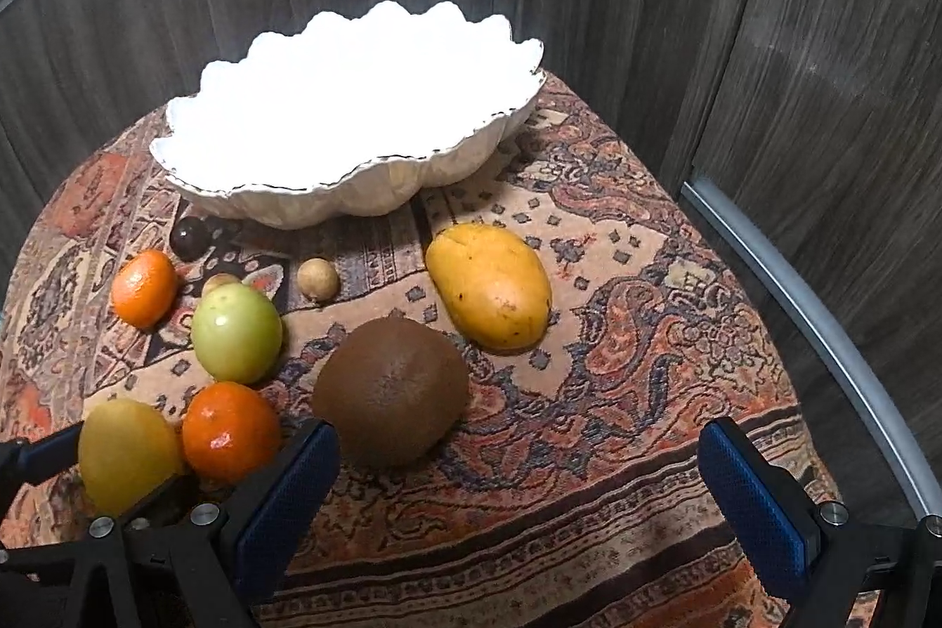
**Question:** Does the mango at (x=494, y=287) span less than 30 millimetres in width? True or false?
**Answer:** false

**Question:** Destination is the white bowl at (x=342, y=116). Moving the mango there: closer to the camera or farther from the camera?
**Answer:** farther

**Question:** With respect to the kiwi at (x=393, y=388), what is the relative position of the white bowl at (x=342, y=116) along the camera's left/right, up/down and forward/back axes? [mm] Roughly is fine. Count left and up and forward as positive.
**Answer:** (+101, +178, +170)

**Question:** Which direction, right or left, gets the mango over to the white bowl at (x=342, y=116)?
**Answer:** left

**Question:** To head to the mango, should the white bowl at (x=342, y=116) move down or up in the image?
**Answer:** down

